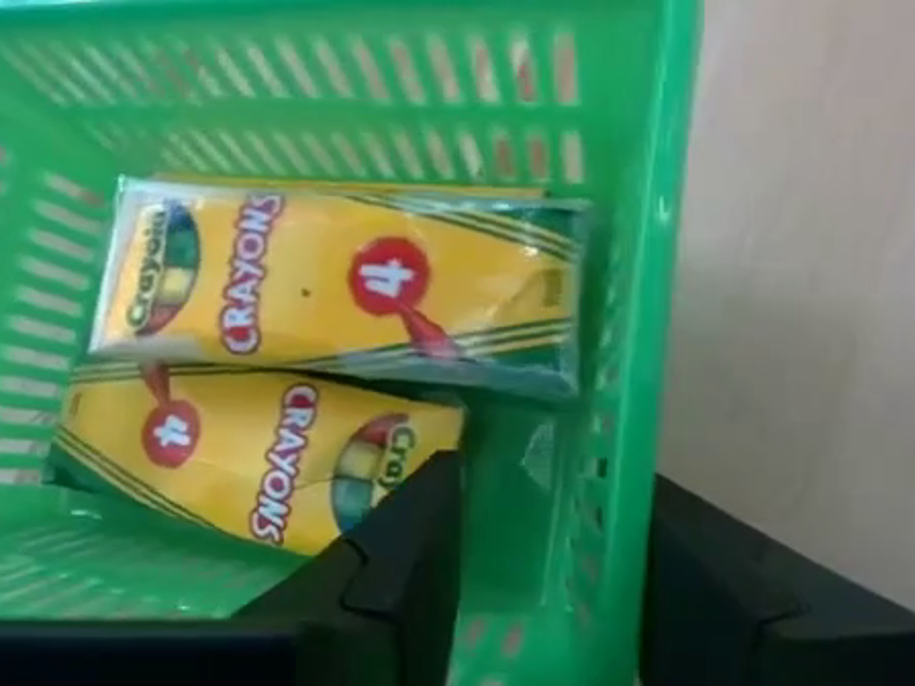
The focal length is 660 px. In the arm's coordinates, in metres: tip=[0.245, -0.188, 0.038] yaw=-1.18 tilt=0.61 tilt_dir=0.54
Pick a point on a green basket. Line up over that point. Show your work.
Green basket: pixel (35, 99)
Spot straight below the gripper: (528, 499)
Offset right in the picture ~ -0.104 m
Offset up in the picture ~ 0.085 m
Picture right, in the arm's axes = (cos(yaw), sin(yaw)) = (cos(-1.18), sin(-1.18)) = (0.381, -0.925)
Picture up, in the arm's axes = (-sin(yaw), cos(yaw)) = (0.925, 0.381)
Move = offset right * picture right + offset up * picture up = -0.104 * (0.381, -0.925) + 0.085 * (0.925, 0.381) = (0.039, 0.129) m
Target = tip + move = (0.245, -0.188) + (0.039, 0.129) = (0.284, -0.059) m
Length of the move = sqrt(0.039**2 + 0.129**2) = 0.135 m
Lined up before the move (within 0.02 m)? 0.135 >= 0.02, so no
